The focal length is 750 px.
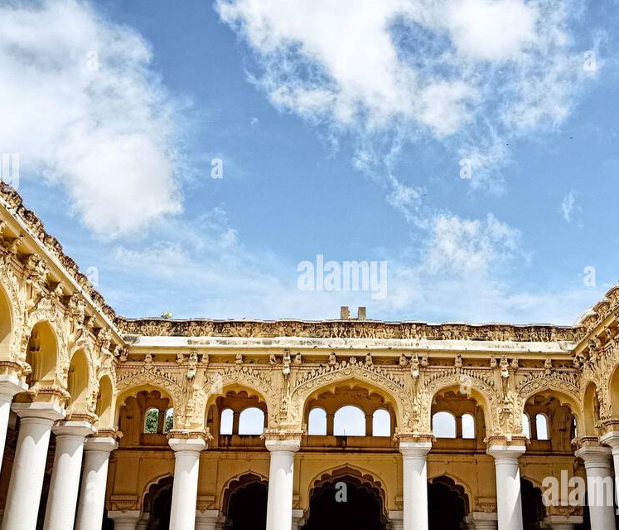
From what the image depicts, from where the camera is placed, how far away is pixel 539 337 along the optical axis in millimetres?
24173

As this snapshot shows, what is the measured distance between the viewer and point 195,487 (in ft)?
73.6

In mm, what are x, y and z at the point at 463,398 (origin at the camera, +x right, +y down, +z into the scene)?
(5986, 5186, 28489)

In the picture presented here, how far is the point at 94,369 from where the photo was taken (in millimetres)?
21762

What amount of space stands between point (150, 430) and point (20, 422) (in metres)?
10.1

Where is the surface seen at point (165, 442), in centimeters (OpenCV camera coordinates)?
(-536, 664, 2776)

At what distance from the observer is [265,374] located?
23572 millimetres

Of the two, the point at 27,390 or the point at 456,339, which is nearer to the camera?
the point at 27,390

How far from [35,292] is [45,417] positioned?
3.25m

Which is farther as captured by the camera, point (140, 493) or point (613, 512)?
point (140, 493)

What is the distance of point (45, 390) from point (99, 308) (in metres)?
3.59

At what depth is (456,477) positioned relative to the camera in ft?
87.9

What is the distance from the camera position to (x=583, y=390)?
2314 centimetres

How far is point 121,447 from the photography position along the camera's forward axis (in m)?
27.4

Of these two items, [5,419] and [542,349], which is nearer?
[5,419]

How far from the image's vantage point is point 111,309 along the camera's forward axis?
22.9 meters

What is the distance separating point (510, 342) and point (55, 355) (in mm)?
13775

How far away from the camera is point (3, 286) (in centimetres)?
1629

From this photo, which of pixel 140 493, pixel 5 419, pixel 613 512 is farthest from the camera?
pixel 140 493

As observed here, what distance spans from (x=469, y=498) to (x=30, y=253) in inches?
696

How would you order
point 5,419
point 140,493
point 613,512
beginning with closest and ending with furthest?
1. point 5,419
2. point 613,512
3. point 140,493

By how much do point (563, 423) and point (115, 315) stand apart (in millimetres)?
16683

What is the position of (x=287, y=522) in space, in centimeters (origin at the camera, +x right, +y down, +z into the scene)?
(-63, 763, 2170)
